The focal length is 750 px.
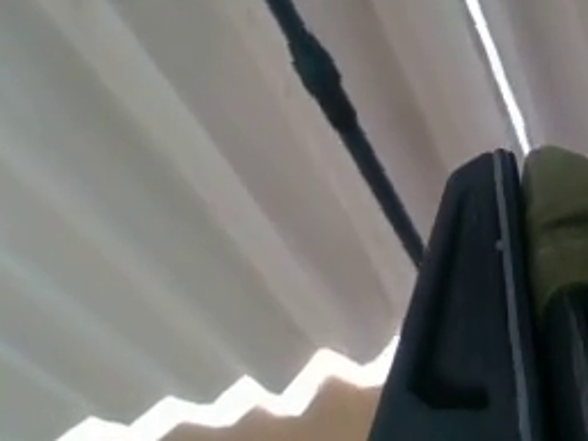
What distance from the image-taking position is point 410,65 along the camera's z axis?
0.988 metres

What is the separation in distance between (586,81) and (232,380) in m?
0.925

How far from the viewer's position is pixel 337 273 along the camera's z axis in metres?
1.307

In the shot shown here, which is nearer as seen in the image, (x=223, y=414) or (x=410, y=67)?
(x=410, y=67)

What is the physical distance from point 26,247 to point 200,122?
39.6 cm

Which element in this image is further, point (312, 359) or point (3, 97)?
point (312, 359)

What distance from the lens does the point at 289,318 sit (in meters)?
1.406

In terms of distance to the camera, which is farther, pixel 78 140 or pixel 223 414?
pixel 223 414

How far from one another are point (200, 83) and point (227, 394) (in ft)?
2.421

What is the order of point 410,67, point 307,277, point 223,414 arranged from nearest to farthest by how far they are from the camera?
point 410,67, point 307,277, point 223,414

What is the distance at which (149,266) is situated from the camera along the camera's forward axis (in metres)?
1.333

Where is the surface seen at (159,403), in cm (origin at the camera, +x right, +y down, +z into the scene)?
(-26.2, 37.0, 161.4)

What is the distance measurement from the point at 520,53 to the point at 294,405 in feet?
2.886

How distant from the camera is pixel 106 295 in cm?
138.9

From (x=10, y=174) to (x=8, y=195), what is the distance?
0.043m

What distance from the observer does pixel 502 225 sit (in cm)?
13.5

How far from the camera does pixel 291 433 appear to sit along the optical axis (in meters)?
1.499

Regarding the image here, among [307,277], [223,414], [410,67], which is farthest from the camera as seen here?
[223,414]

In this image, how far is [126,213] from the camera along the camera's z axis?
1256mm

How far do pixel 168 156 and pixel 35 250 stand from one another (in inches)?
12.14

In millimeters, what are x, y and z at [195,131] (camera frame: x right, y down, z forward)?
(-134, -128, 1130)

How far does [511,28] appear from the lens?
3.073ft

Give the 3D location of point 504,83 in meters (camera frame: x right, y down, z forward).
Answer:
(0.285, -0.189, 0.995)
